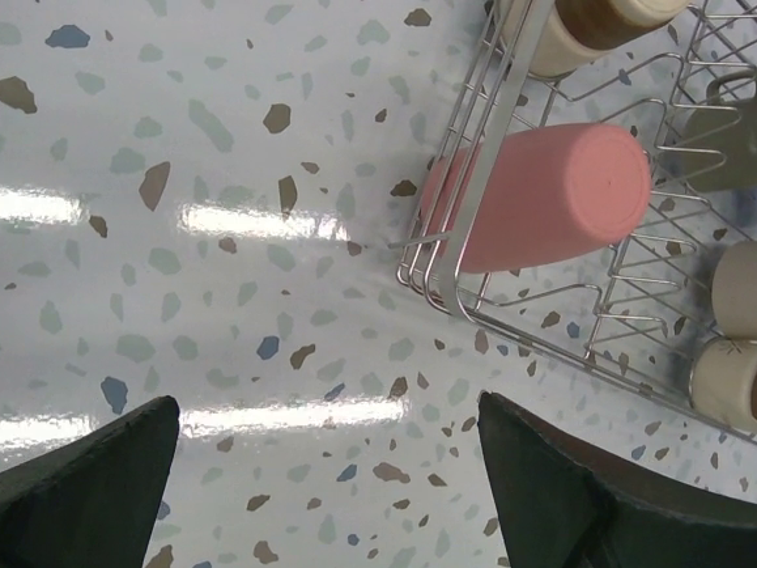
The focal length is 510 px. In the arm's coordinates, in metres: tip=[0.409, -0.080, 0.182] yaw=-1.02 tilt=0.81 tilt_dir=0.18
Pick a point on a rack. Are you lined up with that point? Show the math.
Rack: pixel (626, 337)
Where the gripper would land if it went straight down: (237, 332)
Error right in the picture ≈ 0.327 m
Error up in the picture ≈ -0.016 m
Picture right, in the arm's axes = (cos(yaw), sin(yaw)) = (cos(-1.02), sin(-1.02)) = (0.523, -0.852)
Picture up, in the arm's axes = (-sin(yaw), cos(yaw)) = (0.852, 0.523)
Move = error right × picture right + error up × picture up = 0.327 × (0.523, -0.852) + (-0.016) × (0.852, 0.523) = (0.157, -0.287) m
New position = tip + move = (0.409, -0.080) + (0.157, -0.287) = (0.566, -0.367) m
Length of the move = √(0.157² + (-0.287)²) = 0.327 m
Lined up (within 0.02 m)? 0.327 ≥ 0.02, so no
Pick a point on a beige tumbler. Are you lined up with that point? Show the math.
Beige tumbler: pixel (731, 367)
Where the gripper would land if it went straight down: (237, 332)
Error right in the picture ≈ 0.376 m
Error up in the picture ≈ -0.035 m
Picture right, in the arm's axes = (cos(yaw), sin(yaw)) = (cos(-1.02), sin(-1.02)) = (0.523, -0.852)
Picture up, in the arm's axes = (-sin(yaw), cos(yaw)) = (0.852, 0.523)
Move = error right × picture right + error up × picture up = 0.376 × (0.523, -0.852) + (-0.035) × (0.852, 0.523) = (0.167, -0.339) m
New position = tip + move = (0.409, -0.080) + (0.167, -0.339) = (0.576, -0.419) m
Length of the move = √(0.167² + (-0.339)²) = 0.378 m
Lined up (within 0.02 m)? 0.378 ≥ 0.02, so no
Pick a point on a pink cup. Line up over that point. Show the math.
Pink cup: pixel (568, 189)
Where the gripper would land if it went straight down: (237, 332)
Error right in the picture ≈ 0.119 m
Error up in the picture ≈ 0.074 m
Picture right, in the arm's axes = (cos(yaw), sin(yaw)) = (cos(-1.02), sin(-1.02)) = (0.523, -0.852)
Picture up, in the arm's axes = (-sin(yaw), cos(yaw)) = (0.852, 0.523)
Move = error right × picture right + error up × picture up = 0.119 × (0.523, -0.852) + 0.074 × (0.852, 0.523) = (0.125, -0.063) m
New position = tip + move = (0.409, -0.080) + (0.125, -0.063) = (0.534, -0.143) m
Length of the move = √(0.125² + (-0.063)²) = 0.140 m
Already lined up (within 0.02 m)? 0.140 ≥ 0.02, so no
